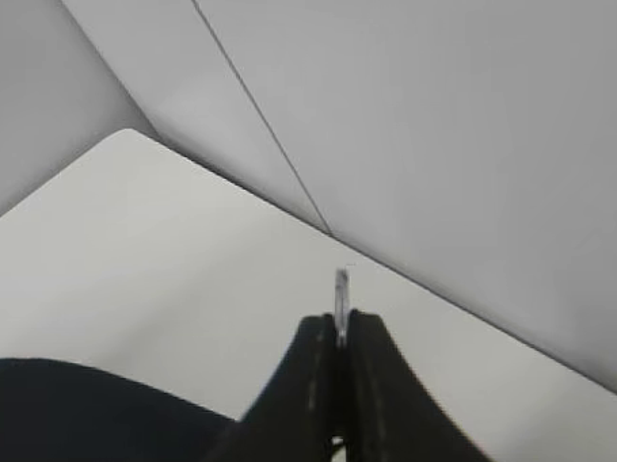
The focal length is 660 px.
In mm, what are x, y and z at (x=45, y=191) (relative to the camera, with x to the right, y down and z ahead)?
(-291, -44, 759)

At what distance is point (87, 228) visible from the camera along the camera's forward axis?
2.094 feet

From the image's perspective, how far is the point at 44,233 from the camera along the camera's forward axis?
0.678 meters

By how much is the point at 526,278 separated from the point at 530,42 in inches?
5.00

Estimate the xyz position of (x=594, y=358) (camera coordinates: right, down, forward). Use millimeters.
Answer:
(122, 54, 280)

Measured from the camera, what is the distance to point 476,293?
332 millimetres

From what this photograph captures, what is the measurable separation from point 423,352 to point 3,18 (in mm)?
581

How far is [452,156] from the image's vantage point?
0.255m

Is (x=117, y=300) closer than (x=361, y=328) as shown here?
No

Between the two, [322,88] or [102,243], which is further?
[102,243]

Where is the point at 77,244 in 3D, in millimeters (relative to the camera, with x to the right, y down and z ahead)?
(-210, 12, 624)

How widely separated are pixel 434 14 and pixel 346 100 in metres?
0.097

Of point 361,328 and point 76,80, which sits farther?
point 76,80

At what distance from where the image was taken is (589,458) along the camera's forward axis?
0.260 metres

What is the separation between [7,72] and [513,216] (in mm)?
629

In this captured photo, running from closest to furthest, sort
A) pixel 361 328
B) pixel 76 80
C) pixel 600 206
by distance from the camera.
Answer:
pixel 361 328 → pixel 600 206 → pixel 76 80

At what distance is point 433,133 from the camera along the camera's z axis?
0.835ft

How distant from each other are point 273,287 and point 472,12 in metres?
0.280

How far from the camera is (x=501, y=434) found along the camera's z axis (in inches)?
11.27

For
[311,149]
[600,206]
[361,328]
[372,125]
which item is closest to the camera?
[361,328]

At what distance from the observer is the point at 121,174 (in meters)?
0.696

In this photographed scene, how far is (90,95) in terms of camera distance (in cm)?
77.1

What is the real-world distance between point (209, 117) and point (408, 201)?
256mm
